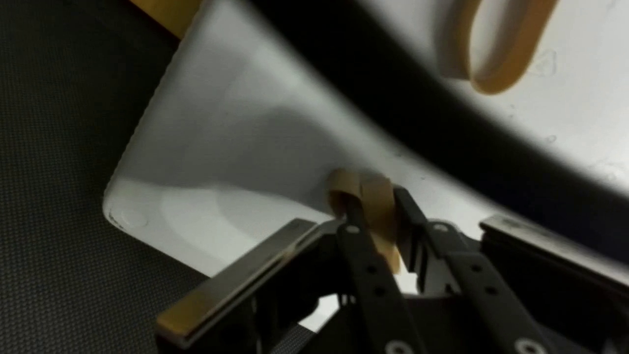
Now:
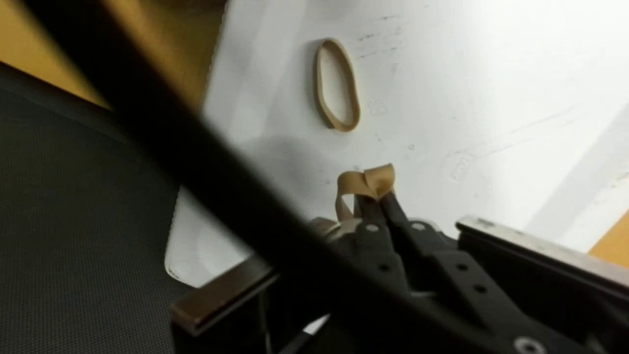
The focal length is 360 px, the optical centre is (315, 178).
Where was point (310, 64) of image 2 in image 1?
out of view
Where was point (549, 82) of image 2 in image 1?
out of view
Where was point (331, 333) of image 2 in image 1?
on the gripper
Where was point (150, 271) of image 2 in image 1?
[75, 206]
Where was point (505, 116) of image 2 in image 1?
out of view
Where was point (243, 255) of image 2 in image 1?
[231, 220]
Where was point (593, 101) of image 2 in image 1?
out of view
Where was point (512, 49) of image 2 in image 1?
out of view
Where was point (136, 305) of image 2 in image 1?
[50, 259]
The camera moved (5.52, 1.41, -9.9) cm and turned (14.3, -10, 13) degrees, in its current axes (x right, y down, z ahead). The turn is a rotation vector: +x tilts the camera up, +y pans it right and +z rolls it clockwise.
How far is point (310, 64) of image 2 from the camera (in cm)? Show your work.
Match in image 1: out of view, so can't triangulate
Depth ~ 21.2 cm
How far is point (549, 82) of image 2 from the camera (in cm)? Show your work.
Match in image 1: out of view, so can't triangulate
Depth ~ 19.9 cm
